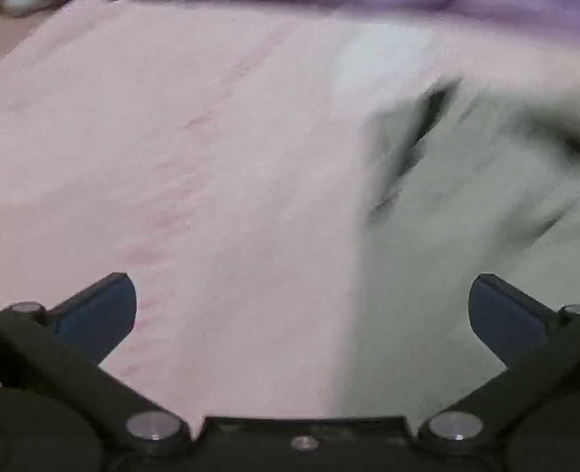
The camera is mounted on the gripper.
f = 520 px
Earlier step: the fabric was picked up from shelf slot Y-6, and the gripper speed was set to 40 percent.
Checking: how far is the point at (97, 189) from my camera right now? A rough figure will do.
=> 35 centimeters
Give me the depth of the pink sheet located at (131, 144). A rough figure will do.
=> 38 centimeters
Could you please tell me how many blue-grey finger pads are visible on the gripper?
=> There are two blue-grey finger pads visible.
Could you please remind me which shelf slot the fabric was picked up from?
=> The fabric was picked up from shelf slot Y-6.
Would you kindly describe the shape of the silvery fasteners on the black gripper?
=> The silvery fasteners look round.
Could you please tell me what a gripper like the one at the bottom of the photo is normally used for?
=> It is normally used for grasping and holding objects.
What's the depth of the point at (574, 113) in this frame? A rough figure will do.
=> 37 centimeters
